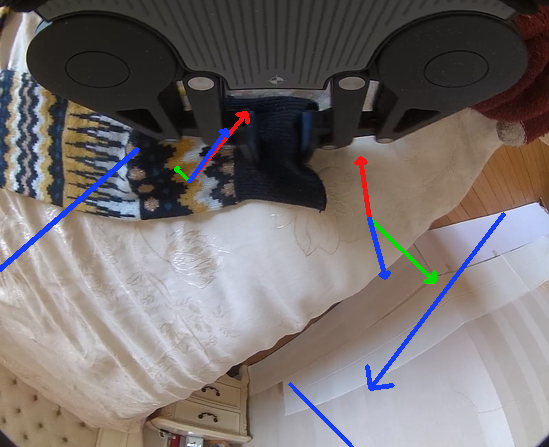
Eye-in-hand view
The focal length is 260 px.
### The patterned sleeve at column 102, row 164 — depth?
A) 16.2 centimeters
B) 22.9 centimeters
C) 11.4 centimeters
A) 16.2 centimeters

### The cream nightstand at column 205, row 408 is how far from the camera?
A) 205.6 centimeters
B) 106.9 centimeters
B) 106.9 centimeters

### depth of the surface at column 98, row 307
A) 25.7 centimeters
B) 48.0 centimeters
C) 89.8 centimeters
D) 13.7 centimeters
A) 25.7 centimeters

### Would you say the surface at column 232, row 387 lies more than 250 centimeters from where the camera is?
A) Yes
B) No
B) No

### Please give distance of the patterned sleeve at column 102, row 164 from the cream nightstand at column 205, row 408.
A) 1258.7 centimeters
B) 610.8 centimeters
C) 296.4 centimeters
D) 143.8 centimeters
D) 143.8 centimeters

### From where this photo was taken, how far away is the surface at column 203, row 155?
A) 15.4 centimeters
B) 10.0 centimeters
A) 15.4 centimeters

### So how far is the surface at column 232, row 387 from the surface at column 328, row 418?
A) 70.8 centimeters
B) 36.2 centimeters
A) 70.8 centimeters

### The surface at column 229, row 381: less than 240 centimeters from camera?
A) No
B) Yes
B) Yes

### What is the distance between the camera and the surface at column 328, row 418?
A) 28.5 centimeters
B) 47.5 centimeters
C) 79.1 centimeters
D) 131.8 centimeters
C) 79.1 centimeters

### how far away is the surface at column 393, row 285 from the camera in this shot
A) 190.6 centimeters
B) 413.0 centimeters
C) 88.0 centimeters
C) 88.0 centimeters

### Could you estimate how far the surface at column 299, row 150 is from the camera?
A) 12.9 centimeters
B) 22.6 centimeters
A) 12.9 centimeters

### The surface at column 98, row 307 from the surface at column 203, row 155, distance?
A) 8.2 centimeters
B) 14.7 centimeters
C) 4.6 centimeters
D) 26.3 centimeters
D) 26.3 centimeters

